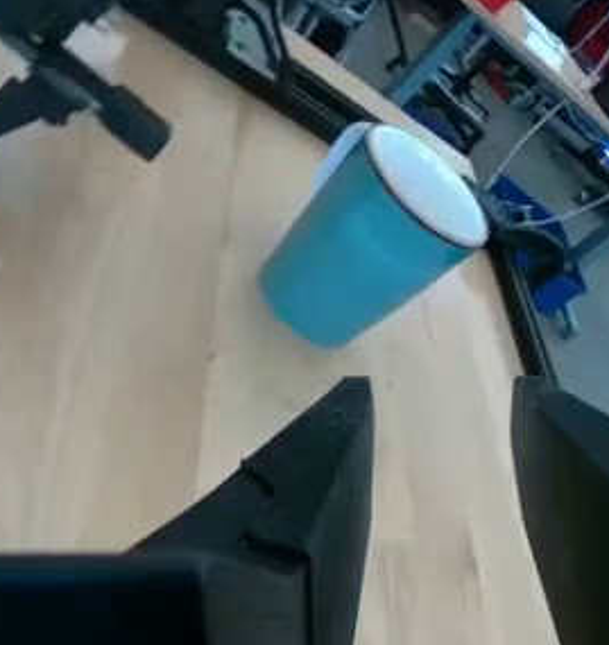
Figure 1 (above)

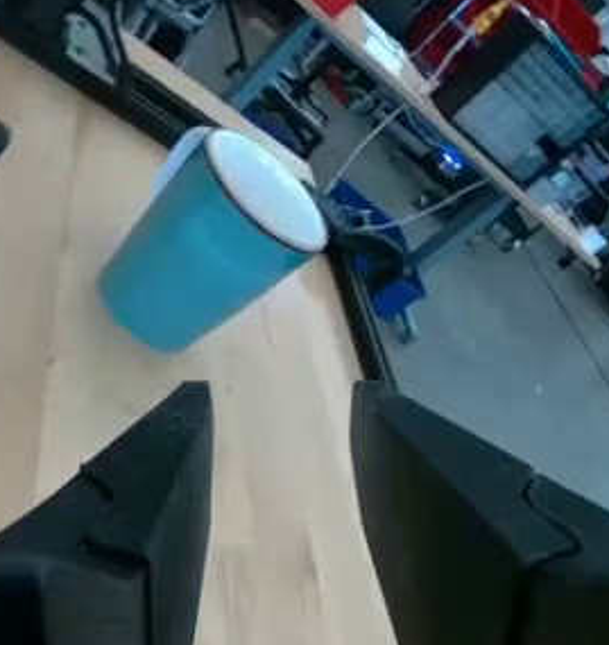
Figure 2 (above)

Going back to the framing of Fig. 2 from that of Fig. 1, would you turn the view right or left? right
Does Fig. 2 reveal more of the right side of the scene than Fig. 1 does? yes
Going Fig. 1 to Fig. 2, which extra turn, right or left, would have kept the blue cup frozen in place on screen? left
